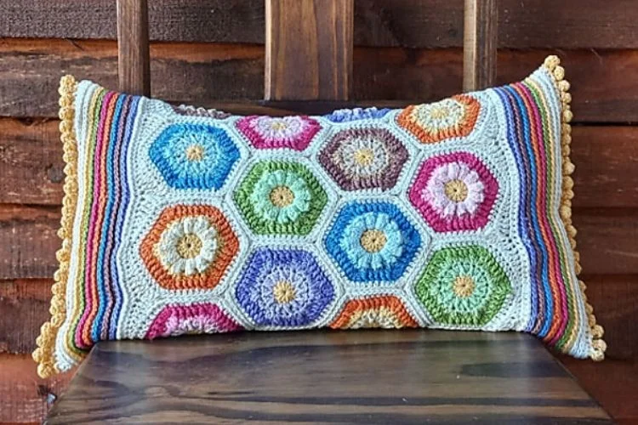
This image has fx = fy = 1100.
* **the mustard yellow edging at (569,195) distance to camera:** 1117 mm
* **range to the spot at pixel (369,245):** 1059 mm
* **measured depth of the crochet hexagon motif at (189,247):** 1043 mm
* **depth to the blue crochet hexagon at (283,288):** 1049 mm
